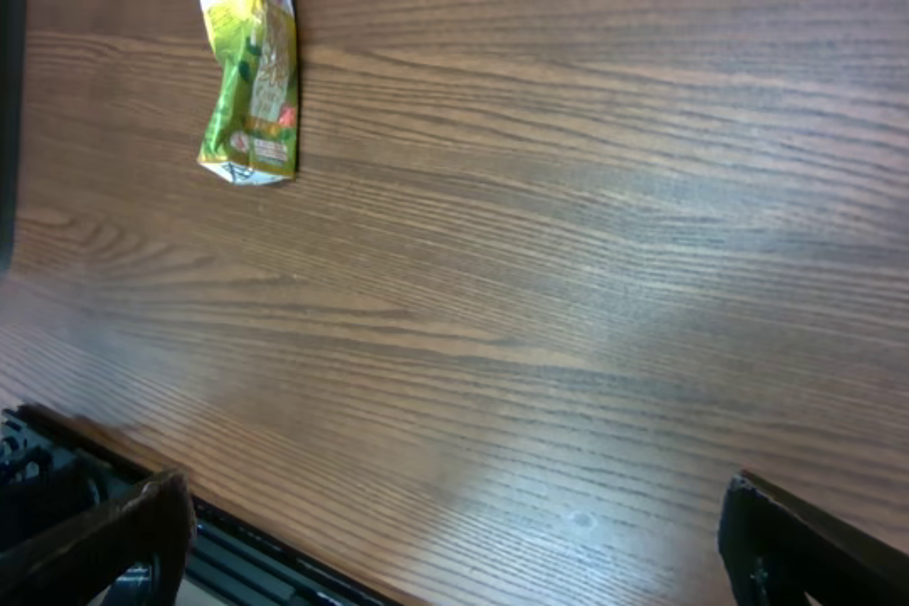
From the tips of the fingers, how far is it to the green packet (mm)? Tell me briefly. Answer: 327mm away.
